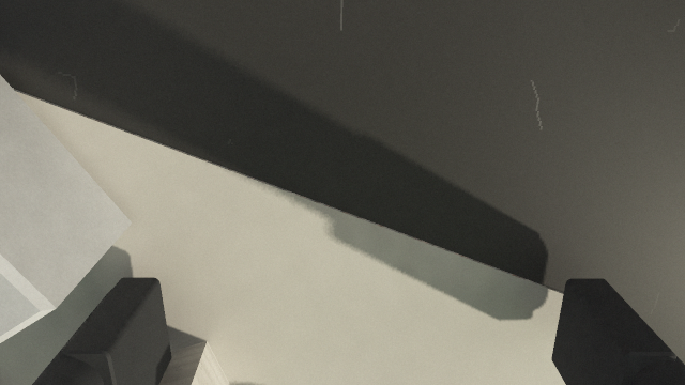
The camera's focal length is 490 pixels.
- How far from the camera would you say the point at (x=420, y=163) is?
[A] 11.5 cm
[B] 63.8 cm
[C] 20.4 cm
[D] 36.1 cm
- A
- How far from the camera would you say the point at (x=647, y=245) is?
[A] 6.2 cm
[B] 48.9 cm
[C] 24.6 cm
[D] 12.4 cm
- D
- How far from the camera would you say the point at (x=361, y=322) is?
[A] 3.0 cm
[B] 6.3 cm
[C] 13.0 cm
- C
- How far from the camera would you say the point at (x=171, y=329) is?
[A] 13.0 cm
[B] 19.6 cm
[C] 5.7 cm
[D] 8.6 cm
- A
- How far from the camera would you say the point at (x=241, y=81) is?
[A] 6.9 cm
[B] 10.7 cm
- B
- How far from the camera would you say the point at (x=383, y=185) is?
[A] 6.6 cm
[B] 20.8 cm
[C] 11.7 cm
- C
